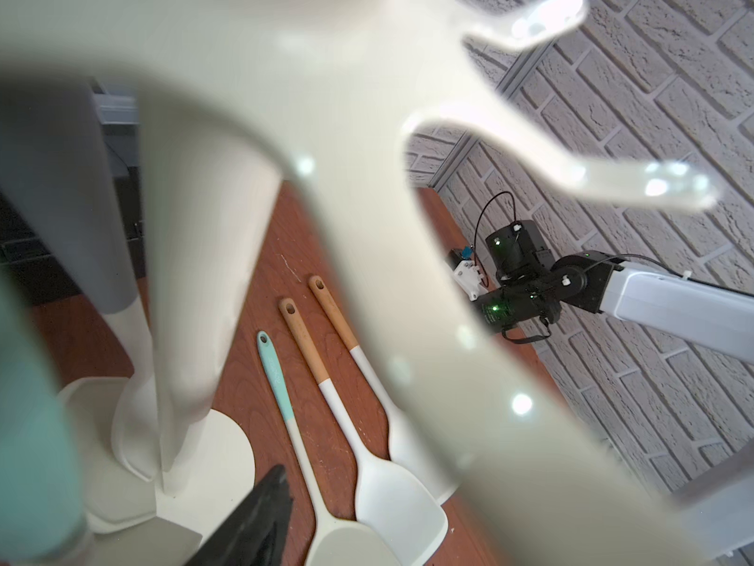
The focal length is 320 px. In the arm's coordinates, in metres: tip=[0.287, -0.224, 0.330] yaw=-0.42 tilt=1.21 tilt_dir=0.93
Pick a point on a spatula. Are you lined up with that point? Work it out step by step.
Spatula: pixel (398, 508)
Spot straight below the gripper: (237, 538)
Offset right in the picture ≈ 0.170 m
Offset up in the picture ≈ 0.031 m
Picture right, in the arm's axes = (cos(yaw), sin(yaw)) = (cos(-0.42), sin(-0.42)) = (0.913, -0.408)
Picture up, in the arm's axes = (-sin(yaw), cos(yaw)) = (0.408, 0.913)
Move = offset right × picture right + offset up × picture up = 0.170 × (0.913, -0.408) + 0.031 × (0.408, 0.913) = (0.168, -0.041) m
Goal = tip + move = (0.287, -0.224) + (0.168, -0.041) = (0.455, -0.265) m
Length of the move = √(0.168² + (-0.041)²) = 0.173 m
Lined up (within 0.02 m)? 0.173 ≥ 0.02, so no
